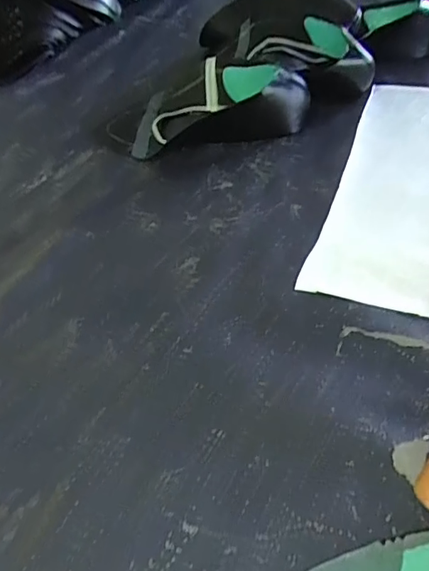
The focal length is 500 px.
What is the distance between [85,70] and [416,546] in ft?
2.445

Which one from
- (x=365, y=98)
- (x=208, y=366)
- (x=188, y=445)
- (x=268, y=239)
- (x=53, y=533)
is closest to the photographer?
(x=53, y=533)

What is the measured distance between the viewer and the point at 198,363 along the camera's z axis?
0.356 meters

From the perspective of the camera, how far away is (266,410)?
0.325 meters

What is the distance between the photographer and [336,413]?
31.7 centimetres

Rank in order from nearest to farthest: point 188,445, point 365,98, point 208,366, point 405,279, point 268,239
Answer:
point 188,445, point 208,366, point 405,279, point 268,239, point 365,98

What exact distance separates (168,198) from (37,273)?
14.6 centimetres

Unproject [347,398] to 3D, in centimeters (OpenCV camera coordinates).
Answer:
(8.6, 7.4, 32.5)

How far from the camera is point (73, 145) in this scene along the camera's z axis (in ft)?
1.977

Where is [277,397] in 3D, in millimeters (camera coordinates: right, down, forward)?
(42, 74, 330)

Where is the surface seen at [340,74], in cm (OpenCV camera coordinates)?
(15.0, -25.0, 59.2)

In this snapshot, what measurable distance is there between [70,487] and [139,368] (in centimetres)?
9.1

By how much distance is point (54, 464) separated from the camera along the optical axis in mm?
315

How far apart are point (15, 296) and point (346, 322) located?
27.0cm

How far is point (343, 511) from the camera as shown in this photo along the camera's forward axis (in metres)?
0.276

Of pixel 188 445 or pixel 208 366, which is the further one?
pixel 208 366

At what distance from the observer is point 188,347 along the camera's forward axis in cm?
36.7

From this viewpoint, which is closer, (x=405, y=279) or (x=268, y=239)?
(x=405, y=279)

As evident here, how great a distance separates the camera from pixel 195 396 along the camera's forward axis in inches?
13.38

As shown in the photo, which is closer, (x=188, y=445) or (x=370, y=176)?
(x=188, y=445)

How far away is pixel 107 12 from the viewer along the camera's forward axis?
875mm
